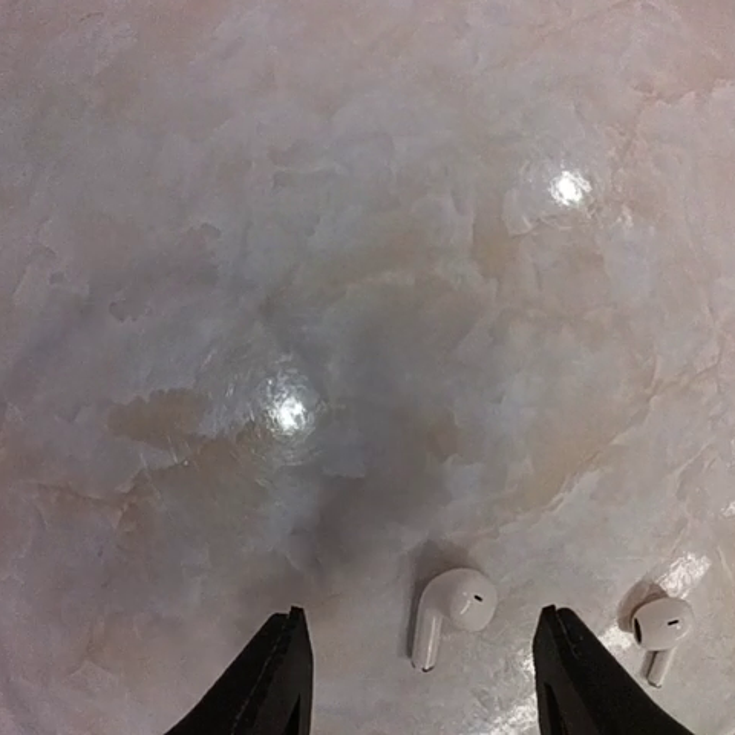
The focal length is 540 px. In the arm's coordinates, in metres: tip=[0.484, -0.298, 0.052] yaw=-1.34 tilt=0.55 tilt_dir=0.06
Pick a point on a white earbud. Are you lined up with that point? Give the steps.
White earbud: pixel (463, 596)
Spot straight below the gripper: (405, 578)
Error right in the picture ≈ 0.015 m
Error up in the picture ≈ -0.006 m
Picture right, in the arm's axes = (cos(yaw), sin(yaw)) = (cos(-1.34), sin(-1.34)) = (0.229, -0.973)
Picture up, in the arm's axes = (-sin(yaw), cos(yaw)) = (0.973, 0.229)
Move = error right × picture right + error up × picture up = 0.015 × (0.229, -0.973) + (-0.006) × (0.973, 0.229) = (-0.002, -0.016) m
Target = tip + move = (0.484, -0.298) + (-0.002, -0.016) = (0.482, -0.314) m
Distance to move = √((-0.002)² + (-0.016)²) = 0.016 m
Lined up (within 0.02 m)? 0.016 < 0.02, so yes
